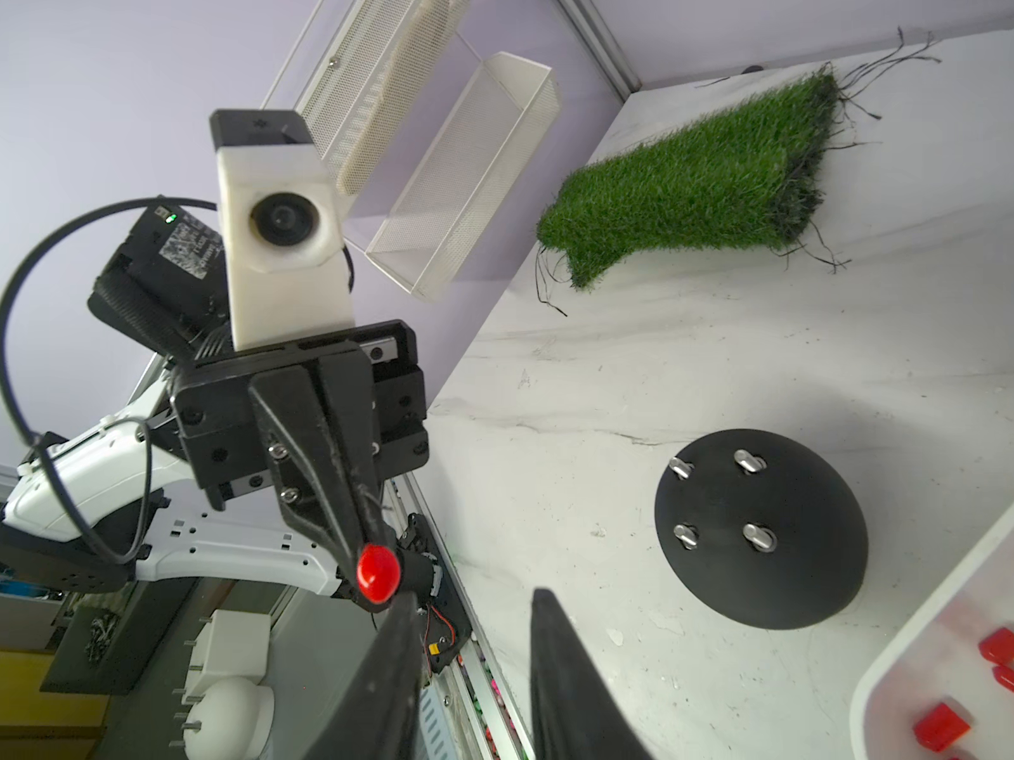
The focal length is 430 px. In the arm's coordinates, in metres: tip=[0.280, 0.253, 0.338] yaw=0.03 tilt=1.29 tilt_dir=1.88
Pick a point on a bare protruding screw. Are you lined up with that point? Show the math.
Bare protruding screw: pixel (685, 532)
Spot straight below the gripper: (830, 717)
Gap right in the image ~ -0.015 m
Gap up in the image ~ 0.080 m
Image right, in the arm's axes = (cos(yaw), sin(yaw)) = (cos(0.03), sin(0.03)) = (1.000, 0.030)
Image up, in the arm's axes = (-sin(yaw), cos(yaw)) = (-0.030, 1.000)
Move = gap right * image right + gap up * image up = -0.015 * (1.000, 0.030) + 0.080 * (-0.030, 1.000) = (-0.017, 0.080) m
Target = tip + move = (0.280, 0.253) + (-0.017, 0.080) = (0.263, 0.333) m
Distance to move = sqrt((-0.017)**2 + 0.080**2) = 0.082 m
Lined up (within 0.02 m)? 0.082 >= 0.02, so no
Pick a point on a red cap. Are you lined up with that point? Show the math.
Red cap: pixel (376, 563)
Spot straight below the gripper: (830, 717)
Gap right in the image ~ -0.029 m
Gap up in the image ~ 0.015 m
Image right, in the arm's axes = (cos(yaw), sin(yaw)) = (cos(0.03), sin(0.03)) = (1.000, 0.030)
Image up, in the arm's axes = (-sin(yaw), cos(yaw)) = (-0.030, 1.000)
Move = gap right * image right + gap up * image up = -0.029 * (1.000, 0.030) + 0.015 * (-0.030, 1.000) = (-0.029, 0.014) m
Target = tip + move = (0.280, 0.253) + (-0.029, 0.014) = (0.251, 0.267) m
Distance to move = sqrt((-0.029)**2 + 0.014**2) = 0.032 m
Lined up (within 0.02 m)? 0.032 >= 0.02, so no
